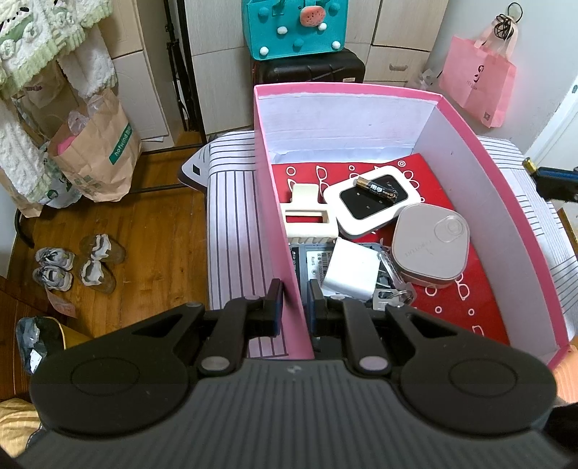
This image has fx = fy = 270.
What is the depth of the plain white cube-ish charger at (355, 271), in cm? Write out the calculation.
Physical span ≈ 4.1 cm
Edge pixels: (329, 263), (377, 279)
Span in pixels = sqrt((377 - 329)^2 + (279 - 263)^2) = 51 px
Distance = focal length * physical span / span in pixels = 270 * 4.1 / 51 = 21.7 cm
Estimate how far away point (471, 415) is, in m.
0.036
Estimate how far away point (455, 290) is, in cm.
21.9
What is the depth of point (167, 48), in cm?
89.2
